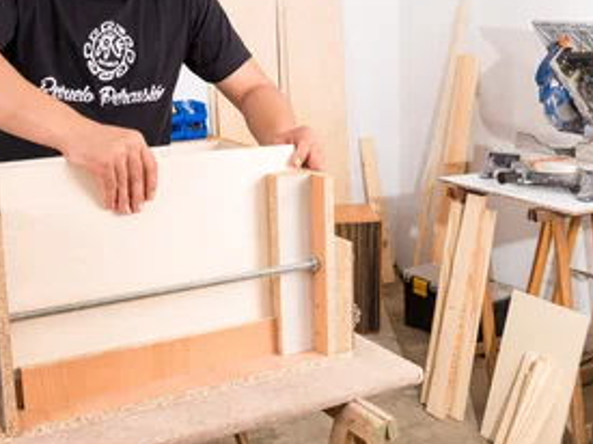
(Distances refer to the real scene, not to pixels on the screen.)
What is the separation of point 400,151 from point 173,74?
2.88 meters

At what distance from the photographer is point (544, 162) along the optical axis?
2922 millimetres

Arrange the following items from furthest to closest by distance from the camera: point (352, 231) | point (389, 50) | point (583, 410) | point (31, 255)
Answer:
point (389, 50)
point (352, 231)
point (583, 410)
point (31, 255)

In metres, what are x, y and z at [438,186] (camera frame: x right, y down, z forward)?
(0.72, -0.18, 4.26)

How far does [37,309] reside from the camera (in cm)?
131

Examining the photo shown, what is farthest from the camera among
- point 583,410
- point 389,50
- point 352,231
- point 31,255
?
point 389,50

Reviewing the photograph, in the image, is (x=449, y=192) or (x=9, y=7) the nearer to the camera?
(x=9, y=7)

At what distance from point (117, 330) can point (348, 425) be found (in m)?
0.42

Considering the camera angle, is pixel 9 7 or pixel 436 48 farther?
pixel 436 48

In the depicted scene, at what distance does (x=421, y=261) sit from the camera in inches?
167

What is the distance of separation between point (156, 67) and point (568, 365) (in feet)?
5.46

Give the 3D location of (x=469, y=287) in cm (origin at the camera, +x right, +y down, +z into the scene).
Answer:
(61, 23, 301)

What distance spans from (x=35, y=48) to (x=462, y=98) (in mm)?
2587

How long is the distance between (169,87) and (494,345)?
1.74 m

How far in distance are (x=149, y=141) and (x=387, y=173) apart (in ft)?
9.43

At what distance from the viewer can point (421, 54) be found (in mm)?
4369

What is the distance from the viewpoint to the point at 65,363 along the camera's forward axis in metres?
1.37

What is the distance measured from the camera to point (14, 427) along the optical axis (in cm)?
129

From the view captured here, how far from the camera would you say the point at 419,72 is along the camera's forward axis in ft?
14.4

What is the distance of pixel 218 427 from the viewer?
4.31 ft

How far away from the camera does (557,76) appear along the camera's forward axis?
288 cm

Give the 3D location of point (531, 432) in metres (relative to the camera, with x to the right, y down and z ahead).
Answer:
(0.75, 0.66, 2.70)

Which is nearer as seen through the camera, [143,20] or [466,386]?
[143,20]
